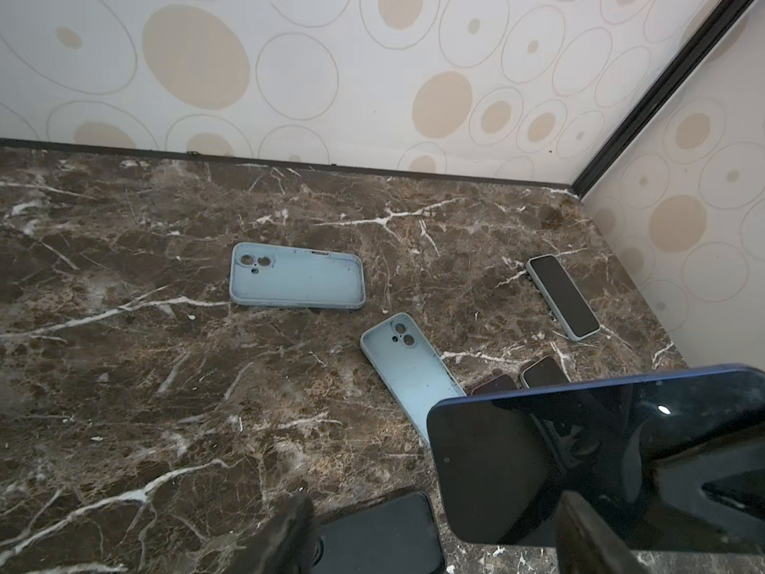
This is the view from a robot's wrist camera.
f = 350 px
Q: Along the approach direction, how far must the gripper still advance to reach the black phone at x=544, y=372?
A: 0.340 m
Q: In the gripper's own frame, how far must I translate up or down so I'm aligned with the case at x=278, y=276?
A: 0.062 m down
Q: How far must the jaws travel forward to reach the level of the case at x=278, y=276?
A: 0.332 m
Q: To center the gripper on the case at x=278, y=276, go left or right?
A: Left
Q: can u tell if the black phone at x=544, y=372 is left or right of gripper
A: Right
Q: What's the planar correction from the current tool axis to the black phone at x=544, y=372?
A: 0.159 m right, 0.199 m down
